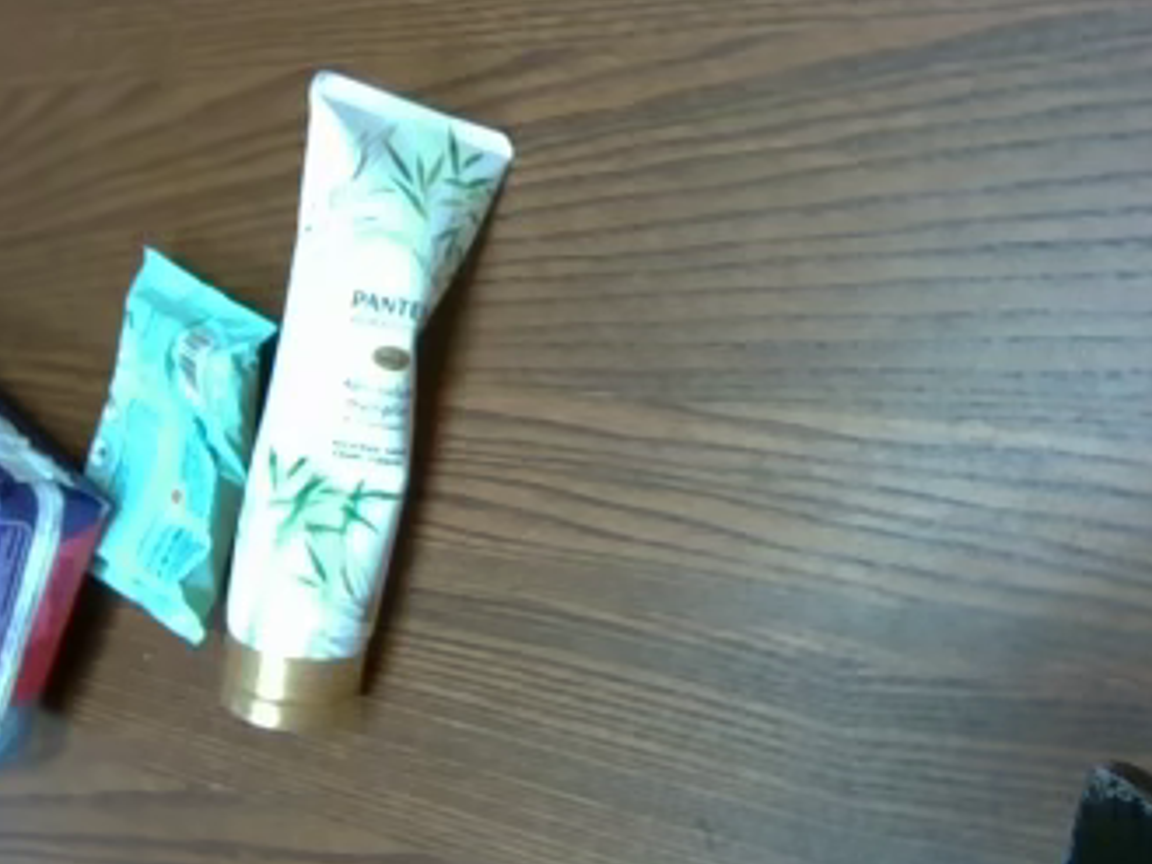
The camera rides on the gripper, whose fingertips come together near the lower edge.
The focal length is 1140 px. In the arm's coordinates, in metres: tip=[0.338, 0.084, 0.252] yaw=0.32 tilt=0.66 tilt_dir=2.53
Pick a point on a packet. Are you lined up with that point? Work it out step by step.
Packet: at (166, 459)
Where the gripper would land if it went straight down: (893, 601)
Gap right in the picture ≈ -0.257 m
Gap up in the picture ≈ 0.044 m
Picture right, in the arm's axes = (cos(yaw), sin(yaw)) = (cos(0.32), sin(0.32)) = (0.949, 0.315)
Picture up, in the arm's axes = (-sin(yaw), cos(yaw)) = (-0.315, 0.949)
Move = gap right × picture right + gap up × picture up = -0.257 × (0.949, 0.315) + 0.044 × (-0.315, 0.949) = (-0.258, -0.039) m
New position = tip + move = (0.338, 0.084) + (-0.258, -0.039) = (0.080, 0.045) m
Length of the move = √((-0.258)² + (-0.039)²) = 0.261 m
Lined up (within 0.02 m)? 0.261 ≥ 0.02, so no
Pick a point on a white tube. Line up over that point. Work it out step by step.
White tube: at (400, 166)
Where the gripper would land if it went straight down: (893, 601)
Gap right in the picture ≈ -0.143 m
Gap up in the picture ≈ 0.136 m
Picture right, in the arm's axes = (cos(yaw), sin(yaw)) = (cos(0.32), sin(0.32)) = (0.949, 0.315)
Picture up, in the arm's axes = (-sin(yaw), cos(yaw)) = (-0.315, 0.949)
Move = gap right × picture right + gap up × picture up = -0.143 × (0.949, 0.315) + 0.136 × (-0.315, 0.949) = (-0.179, 0.084) m
New position = tip + move = (0.338, 0.084) + (-0.179, 0.084) = (0.159, 0.168) m
Length of the move = √((-0.179)² + 0.084²) = 0.198 m
Lined up already (within 0.02 m)? 0.198 ≥ 0.02, so no
